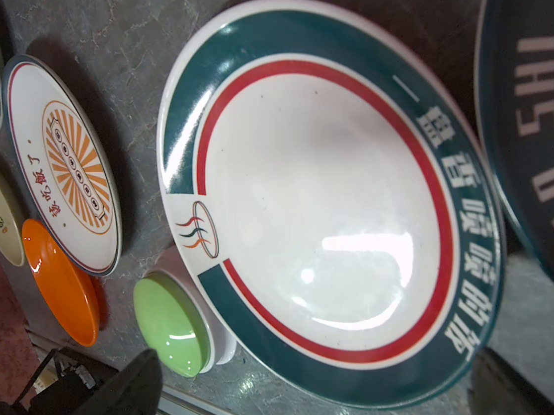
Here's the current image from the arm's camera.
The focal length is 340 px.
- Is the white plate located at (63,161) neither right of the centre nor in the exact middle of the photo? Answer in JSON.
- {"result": "yes"}
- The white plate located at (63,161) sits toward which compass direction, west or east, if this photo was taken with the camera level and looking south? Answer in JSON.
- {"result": "east"}
